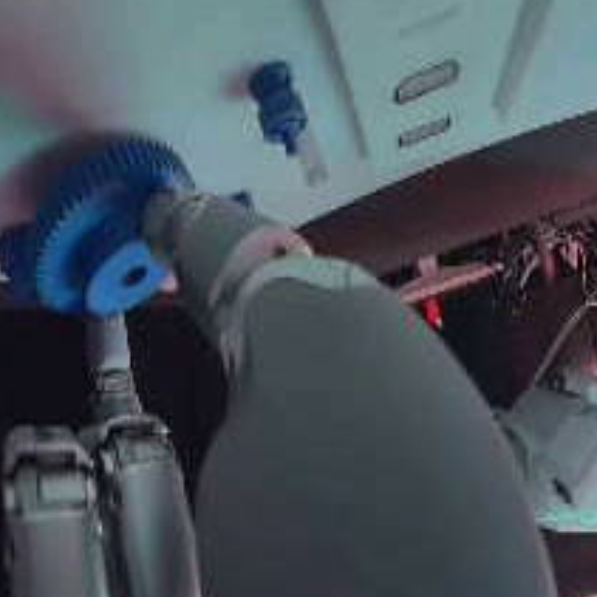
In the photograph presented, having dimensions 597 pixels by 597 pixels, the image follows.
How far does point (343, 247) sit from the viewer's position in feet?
1.171

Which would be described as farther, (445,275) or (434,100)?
(445,275)

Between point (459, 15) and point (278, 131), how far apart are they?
0.192 ft

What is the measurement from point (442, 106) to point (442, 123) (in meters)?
0.016

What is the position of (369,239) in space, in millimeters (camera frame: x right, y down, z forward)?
(67, -45, 363)

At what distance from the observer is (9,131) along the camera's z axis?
3.08 inches

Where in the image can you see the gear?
(106, 227)

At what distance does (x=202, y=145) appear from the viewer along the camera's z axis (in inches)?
5.12

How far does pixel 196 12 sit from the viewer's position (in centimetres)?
7.9

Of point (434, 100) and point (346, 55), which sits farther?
point (434, 100)

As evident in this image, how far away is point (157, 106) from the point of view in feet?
0.335

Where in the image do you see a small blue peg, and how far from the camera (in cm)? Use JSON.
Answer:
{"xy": [284, 97], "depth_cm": 10.7}

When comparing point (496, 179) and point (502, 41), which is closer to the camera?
point (502, 41)

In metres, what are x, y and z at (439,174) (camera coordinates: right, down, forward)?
(0.093, -0.066, 0.245)

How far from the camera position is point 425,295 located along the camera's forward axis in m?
1.607

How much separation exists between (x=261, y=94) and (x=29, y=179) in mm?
74

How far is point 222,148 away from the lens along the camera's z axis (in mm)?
137

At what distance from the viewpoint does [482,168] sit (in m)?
0.255
